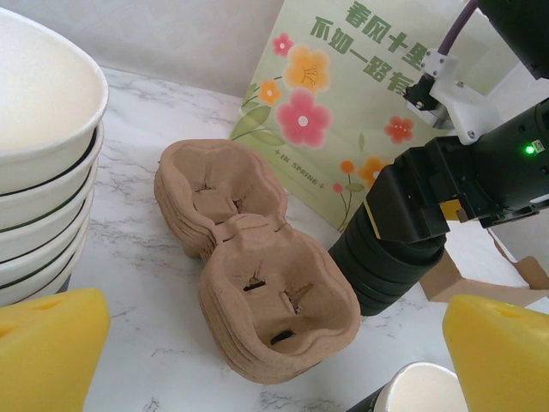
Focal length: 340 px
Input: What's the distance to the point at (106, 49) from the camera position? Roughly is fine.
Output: ~47 centimeters
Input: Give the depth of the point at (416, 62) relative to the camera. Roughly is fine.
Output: ~30 centimeters
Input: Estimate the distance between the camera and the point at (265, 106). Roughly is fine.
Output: ~40 centimeters
